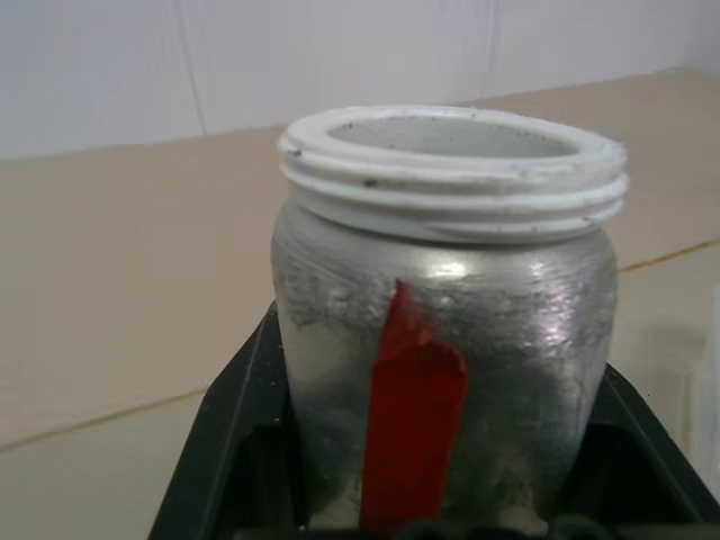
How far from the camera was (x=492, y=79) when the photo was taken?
0.621m

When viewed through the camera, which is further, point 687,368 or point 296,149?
point 687,368

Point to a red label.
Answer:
(410, 428)

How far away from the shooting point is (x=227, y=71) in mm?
497

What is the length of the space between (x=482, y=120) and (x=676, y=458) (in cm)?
5.6

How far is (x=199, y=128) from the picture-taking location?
0.517 m

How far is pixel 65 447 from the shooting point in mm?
178

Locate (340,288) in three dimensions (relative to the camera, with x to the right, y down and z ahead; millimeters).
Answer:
(-2, 2, 55)

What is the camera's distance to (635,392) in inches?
2.65

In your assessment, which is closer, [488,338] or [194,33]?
[488,338]

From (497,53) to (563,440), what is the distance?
657 mm

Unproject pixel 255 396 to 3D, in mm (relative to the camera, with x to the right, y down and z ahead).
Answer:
(-15, 18, 63)

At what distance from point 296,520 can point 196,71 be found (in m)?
0.523

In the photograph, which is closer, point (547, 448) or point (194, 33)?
point (547, 448)

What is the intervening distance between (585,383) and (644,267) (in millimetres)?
244

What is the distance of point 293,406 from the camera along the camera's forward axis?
0.063m

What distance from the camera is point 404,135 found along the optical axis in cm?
7.2

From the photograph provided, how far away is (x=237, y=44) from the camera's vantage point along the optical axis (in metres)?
0.488
